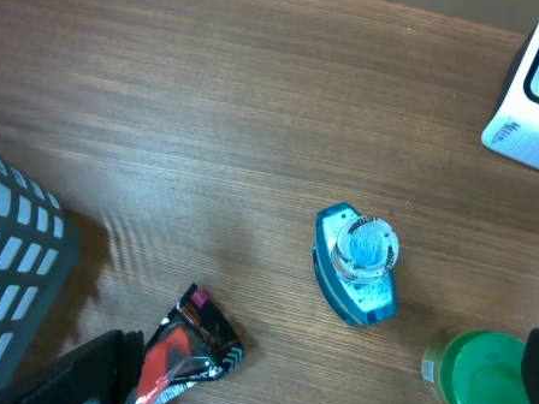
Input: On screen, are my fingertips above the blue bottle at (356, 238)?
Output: No.
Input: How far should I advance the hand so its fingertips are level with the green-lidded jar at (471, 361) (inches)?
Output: Roughly 4.8 in.
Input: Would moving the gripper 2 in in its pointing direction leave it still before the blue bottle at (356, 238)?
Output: Yes.
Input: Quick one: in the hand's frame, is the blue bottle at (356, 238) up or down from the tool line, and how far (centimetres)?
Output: Move 2.3 cm down.
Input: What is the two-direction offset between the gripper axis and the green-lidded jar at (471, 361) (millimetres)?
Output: It's 97 mm right and 134 mm down.
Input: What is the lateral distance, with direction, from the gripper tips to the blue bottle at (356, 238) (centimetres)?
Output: From here, 1.4 cm right.
